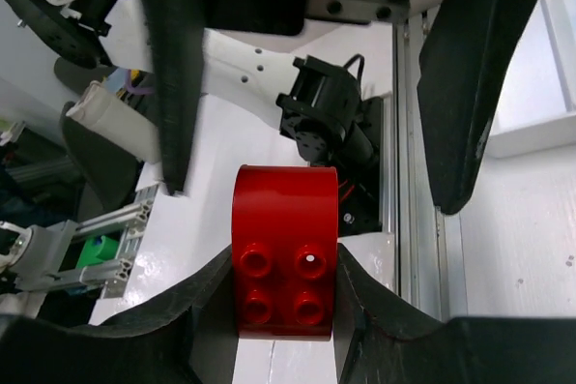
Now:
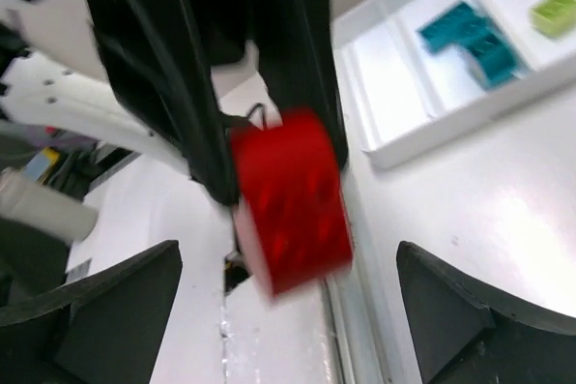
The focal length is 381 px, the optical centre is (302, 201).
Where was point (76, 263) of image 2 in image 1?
[146, 184]
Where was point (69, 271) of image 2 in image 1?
[138, 190]
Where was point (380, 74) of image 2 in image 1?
hidden
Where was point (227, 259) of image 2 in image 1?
hidden
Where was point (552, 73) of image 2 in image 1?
out of view
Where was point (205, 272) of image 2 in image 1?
hidden
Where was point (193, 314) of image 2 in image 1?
hidden
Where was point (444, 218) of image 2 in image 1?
[561, 232]
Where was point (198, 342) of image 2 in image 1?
hidden
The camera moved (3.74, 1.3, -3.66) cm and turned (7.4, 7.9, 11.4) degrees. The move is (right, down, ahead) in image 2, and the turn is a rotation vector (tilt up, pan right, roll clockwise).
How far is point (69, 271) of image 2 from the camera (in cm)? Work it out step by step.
Match in image 1: (138, 190)
Lens distortion: small
Corrected for the turn = (138, 190) rotated by (-7.4, -7.9, -11.4) degrees = (76, 281)
Shift in y = 281 − 271 = 10 px
Pixels from centre = 281 − 201 = 80 px
Depth = (focal length × move down − pixels from centre × move ahead) / shift = (381 × 1.3 − 80 × (-3.66)) / 10 = (495.3 − (-292.8)) / 10 = 788.1 / 10 = 78.8 cm
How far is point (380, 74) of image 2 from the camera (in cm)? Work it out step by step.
Match in image 1: hidden, so can't triangulate
Depth ≈ 52.2 cm
